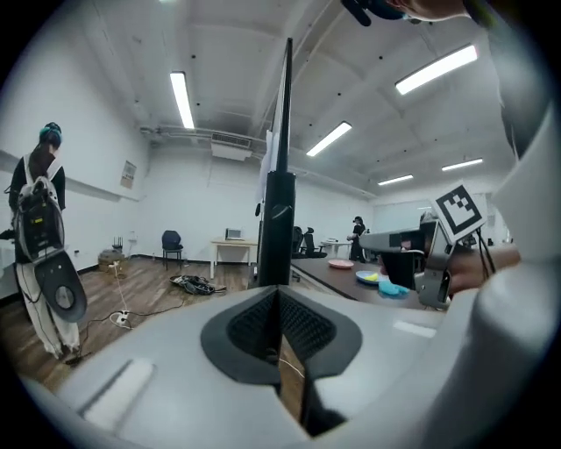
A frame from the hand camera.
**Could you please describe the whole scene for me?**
This is a fisheye view of a large white room with a wood-look floor, with white robot or gripper parts filling the foreground and a tall dark upright piece near the middle. On the left, a person wearing a pack on their back stands facing away, and there is a dark chair and a light wooden table by the far wall. On the right, a dark table holds some colourful dishes, with another person in dark clothing further back and a black-and-white square marker nearby.

**Check: point (x=175, y=302) nearer than 10 ft to camera? Answer yes or no.**
yes

**Checking: how far is point (x=237, y=219) from my camera right now in feet? Tell me briefly.**
Close to 11.5 ft.

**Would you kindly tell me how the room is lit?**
The room is brightly lit by long, rectangular white lights on the ceiling.

**What is the distance between point (x=175, y=302) and the post at (x=279, y=211), measured point to point in feet? Tell me briefly.**
Just about 6.9 ft.

**Give the depth of the post at (x=279, y=211) relative to the camera. (Unit: feet) Tell me briefly.**
Its depth is about 0.5 ft.

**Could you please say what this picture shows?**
It shows a wide-angle view of a white-walled workspace with robotic equipment in the foreground, and people, tables and chairs around the room.

